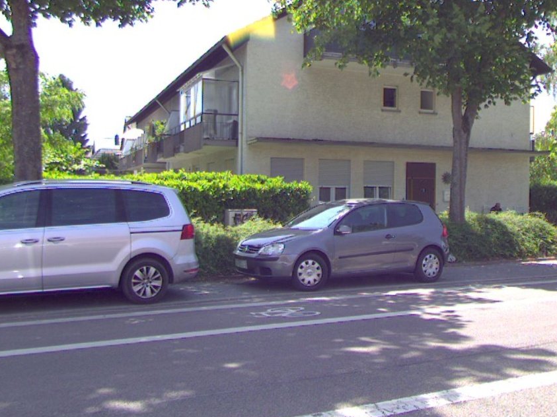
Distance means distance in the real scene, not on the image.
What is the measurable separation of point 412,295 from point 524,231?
807 centimetres

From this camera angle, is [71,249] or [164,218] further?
[164,218]

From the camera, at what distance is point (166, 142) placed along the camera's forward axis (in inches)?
1124

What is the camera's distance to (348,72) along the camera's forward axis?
2349 cm

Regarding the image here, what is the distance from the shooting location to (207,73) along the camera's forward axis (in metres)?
22.7

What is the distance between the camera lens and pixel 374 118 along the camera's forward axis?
939 inches

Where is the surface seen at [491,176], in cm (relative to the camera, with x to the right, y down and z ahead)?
(857, -124, 2573)

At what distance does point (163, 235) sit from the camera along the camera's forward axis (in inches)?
375

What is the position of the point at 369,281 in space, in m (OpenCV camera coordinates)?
(1.59, 1.21, 11.29)

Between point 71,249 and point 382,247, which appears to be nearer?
point 71,249

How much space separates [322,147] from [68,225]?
15.1 metres

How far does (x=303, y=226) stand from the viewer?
429 inches

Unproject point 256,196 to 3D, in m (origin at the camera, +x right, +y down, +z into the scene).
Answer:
(-0.59, -0.33, 17.50)

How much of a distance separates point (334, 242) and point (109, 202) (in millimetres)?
3811

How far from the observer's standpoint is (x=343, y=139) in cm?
2223

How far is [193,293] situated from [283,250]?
1.60 metres

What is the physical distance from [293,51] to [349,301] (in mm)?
15066

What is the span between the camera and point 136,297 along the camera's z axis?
30.9 feet

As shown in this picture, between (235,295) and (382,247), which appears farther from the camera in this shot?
(382,247)

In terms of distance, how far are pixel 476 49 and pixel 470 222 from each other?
13.3 feet

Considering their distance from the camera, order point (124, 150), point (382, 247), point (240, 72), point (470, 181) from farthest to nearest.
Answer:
point (124, 150) → point (470, 181) → point (240, 72) → point (382, 247)

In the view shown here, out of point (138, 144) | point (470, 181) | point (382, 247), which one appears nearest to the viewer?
point (382, 247)

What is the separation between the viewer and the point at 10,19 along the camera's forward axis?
11.6 metres
